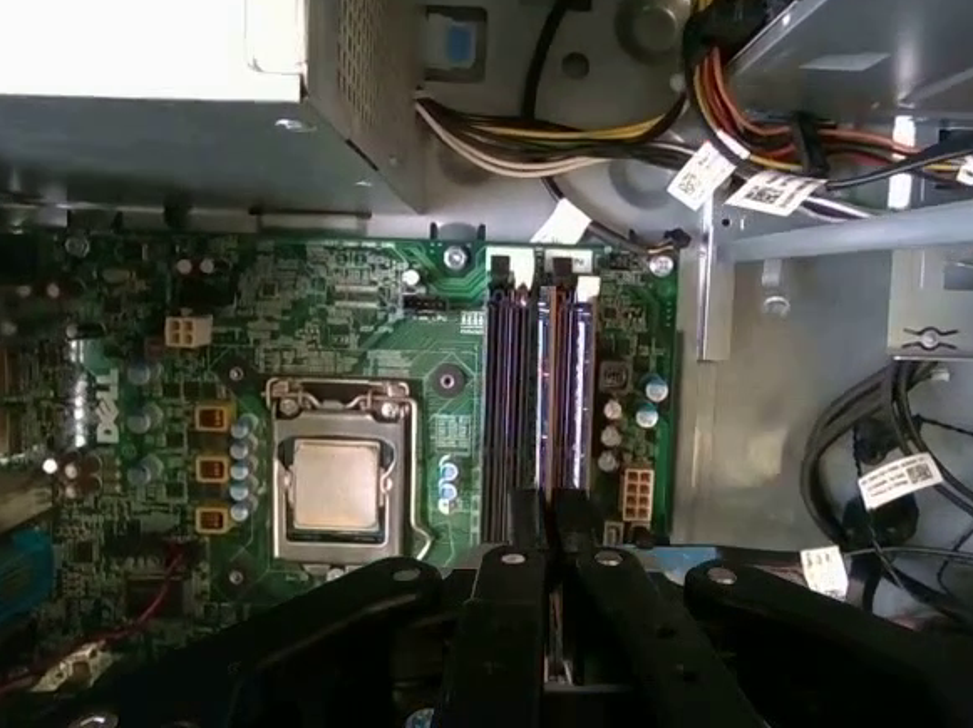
If this image were projected onto a see-through screen, is the square silver processor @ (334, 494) on the right or left for viewers on the projector's side?
(1) right
(2) left
2
Scanning this image left to right, as in English, would you reach the square silver processor after or before the centre?
(1) before
(2) after
1
